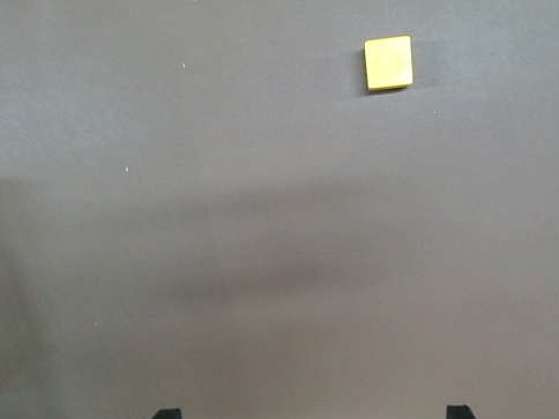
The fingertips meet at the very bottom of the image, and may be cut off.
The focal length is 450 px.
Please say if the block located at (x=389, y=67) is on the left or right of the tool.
right
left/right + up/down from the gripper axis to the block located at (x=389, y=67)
64 millimeters to the right, 222 millimeters up
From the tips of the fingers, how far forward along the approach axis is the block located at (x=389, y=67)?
354 millimeters
